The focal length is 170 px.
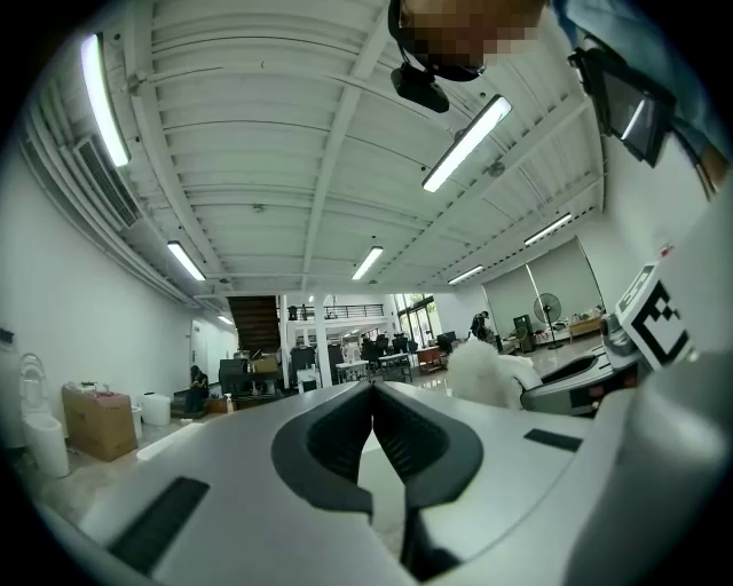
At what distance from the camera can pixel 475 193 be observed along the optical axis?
6.481ft

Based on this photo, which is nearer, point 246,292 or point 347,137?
point 347,137

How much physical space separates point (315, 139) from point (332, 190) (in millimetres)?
666

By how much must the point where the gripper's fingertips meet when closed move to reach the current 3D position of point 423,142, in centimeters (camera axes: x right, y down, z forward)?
(53.6, -163.0, 129.0)

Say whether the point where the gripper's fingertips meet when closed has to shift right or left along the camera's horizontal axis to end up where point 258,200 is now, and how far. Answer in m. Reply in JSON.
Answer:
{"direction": "left", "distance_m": 1.389}

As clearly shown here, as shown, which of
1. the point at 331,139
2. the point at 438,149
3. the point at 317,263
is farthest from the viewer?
the point at 317,263

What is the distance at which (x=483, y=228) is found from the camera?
118.27 inches

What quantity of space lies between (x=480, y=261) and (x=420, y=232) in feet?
9.400

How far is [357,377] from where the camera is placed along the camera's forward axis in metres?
4.381

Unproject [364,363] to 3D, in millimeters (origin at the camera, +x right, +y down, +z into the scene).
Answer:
(-137, 1670, 4019)

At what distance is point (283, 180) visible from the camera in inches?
63.07

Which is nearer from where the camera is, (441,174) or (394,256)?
(441,174)

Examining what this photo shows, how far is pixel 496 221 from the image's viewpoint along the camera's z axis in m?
2.812

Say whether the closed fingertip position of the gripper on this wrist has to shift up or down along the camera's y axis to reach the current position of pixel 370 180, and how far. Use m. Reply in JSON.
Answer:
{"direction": "up", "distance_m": 1.412}

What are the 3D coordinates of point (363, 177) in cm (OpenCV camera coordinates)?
(-7.9, -135.8, 177.9)

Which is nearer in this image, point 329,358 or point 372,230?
point 372,230

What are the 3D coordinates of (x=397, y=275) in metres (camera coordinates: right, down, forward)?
(0.765, -0.541, 4.728)

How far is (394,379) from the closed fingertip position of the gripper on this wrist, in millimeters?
4965

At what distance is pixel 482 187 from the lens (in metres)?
1.863

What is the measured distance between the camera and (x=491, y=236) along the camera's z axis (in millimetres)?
3313

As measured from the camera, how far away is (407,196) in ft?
6.977

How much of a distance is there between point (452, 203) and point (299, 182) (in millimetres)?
2161

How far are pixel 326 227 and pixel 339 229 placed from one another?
0.205 metres

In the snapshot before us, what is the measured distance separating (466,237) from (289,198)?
3.367 meters

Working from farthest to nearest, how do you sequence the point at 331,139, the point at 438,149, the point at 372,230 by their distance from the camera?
the point at 372,230 > the point at 438,149 > the point at 331,139

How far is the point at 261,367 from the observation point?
124.63 inches

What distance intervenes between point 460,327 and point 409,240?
172.98 inches
